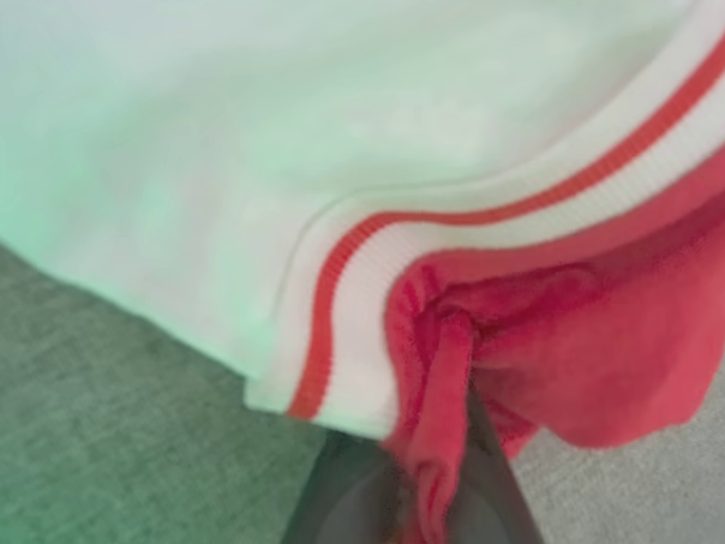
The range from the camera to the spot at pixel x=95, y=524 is 9 centimeters.
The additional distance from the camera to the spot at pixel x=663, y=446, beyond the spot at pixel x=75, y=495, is 5 centimeters.
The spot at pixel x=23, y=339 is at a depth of 9 centimeters.
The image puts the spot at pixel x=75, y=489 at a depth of 9 centimeters.
